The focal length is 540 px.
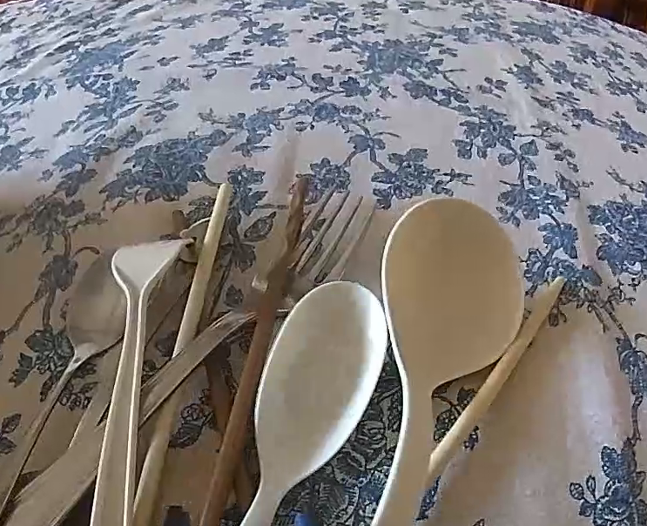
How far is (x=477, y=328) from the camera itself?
16.5 cm

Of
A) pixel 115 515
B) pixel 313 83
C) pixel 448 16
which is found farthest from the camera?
pixel 448 16

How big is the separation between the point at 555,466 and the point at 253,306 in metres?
0.12

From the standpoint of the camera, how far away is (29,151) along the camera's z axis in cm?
28.4

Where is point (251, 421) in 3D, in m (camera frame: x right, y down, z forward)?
(-0.021, 0.047, 0.154)

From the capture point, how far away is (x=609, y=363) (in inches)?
6.85

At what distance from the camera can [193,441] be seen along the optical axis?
0.490 ft

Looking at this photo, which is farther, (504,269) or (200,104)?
(200,104)

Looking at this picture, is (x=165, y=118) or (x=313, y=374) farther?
(x=165, y=118)

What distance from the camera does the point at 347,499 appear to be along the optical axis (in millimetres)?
137

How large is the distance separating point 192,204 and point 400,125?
0.12m

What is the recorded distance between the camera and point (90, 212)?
0.768ft

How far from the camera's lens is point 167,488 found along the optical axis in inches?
5.42

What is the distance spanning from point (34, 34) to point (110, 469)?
1.766ft

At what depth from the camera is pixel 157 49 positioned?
393mm

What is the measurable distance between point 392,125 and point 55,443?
227mm

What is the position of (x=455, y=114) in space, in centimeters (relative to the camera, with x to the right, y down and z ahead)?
(7.8, -8.9, 30.1)

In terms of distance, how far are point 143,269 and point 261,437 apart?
67mm

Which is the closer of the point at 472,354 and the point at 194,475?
the point at 194,475

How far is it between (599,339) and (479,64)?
0.25m

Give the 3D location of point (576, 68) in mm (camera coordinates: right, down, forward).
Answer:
(210, -171, 390)

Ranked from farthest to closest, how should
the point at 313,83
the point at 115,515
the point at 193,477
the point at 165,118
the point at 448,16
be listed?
the point at 448,16 → the point at 313,83 → the point at 165,118 → the point at 193,477 → the point at 115,515

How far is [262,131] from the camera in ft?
0.92
